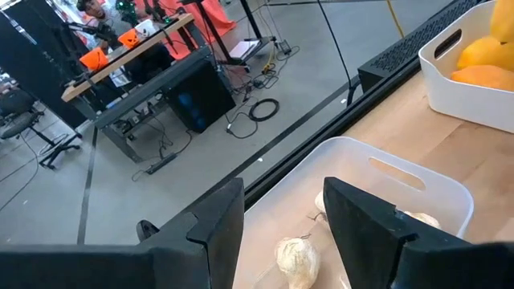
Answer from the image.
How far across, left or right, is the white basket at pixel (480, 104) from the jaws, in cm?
right: 23.2 cm
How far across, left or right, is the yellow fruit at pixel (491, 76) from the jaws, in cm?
right: 24.0 cm
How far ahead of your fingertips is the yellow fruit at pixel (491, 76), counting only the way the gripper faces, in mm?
about 191 mm
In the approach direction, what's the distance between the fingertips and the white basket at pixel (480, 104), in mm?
about 185 mm
